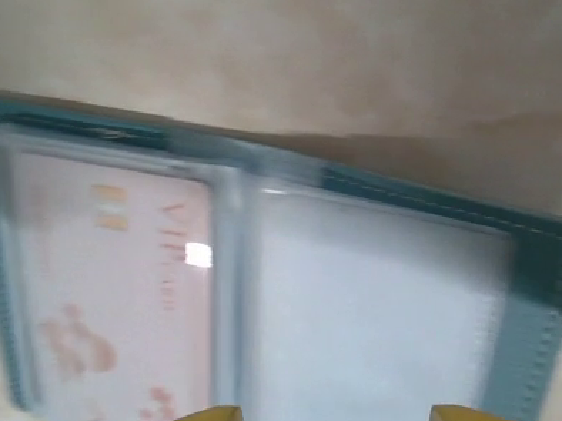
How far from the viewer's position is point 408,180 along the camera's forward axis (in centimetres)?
12.8

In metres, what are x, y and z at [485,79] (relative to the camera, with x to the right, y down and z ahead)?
(0.043, -0.028, 0.116)

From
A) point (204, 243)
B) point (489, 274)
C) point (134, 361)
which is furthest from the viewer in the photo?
point (134, 361)

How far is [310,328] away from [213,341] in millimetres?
29

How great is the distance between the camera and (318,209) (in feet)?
0.43

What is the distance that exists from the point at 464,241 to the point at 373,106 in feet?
0.12

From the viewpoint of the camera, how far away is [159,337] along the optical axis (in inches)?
6.09

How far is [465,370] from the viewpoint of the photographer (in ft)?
0.42

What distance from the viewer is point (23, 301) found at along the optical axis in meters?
0.17

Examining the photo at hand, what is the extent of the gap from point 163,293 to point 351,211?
5.6 centimetres

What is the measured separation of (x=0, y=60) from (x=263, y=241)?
8.5 centimetres

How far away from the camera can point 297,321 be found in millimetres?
137

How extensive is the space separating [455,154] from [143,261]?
0.08 m

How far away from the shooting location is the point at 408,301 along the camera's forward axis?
0.13 metres

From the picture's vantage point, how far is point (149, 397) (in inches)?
6.44

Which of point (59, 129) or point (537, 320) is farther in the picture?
point (59, 129)

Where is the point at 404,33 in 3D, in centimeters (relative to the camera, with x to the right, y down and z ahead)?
(2.6, -3.8, 11.8)

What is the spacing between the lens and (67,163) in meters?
0.15

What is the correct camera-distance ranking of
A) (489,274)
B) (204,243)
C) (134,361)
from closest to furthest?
(489,274) → (204,243) → (134,361)

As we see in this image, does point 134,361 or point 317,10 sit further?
point 134,361

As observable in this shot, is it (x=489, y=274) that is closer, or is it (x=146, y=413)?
(x=489, y=274)

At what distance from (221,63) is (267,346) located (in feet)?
0.23

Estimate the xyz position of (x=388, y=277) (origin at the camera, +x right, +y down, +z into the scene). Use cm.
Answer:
(2.5, 1.6, 12.8)
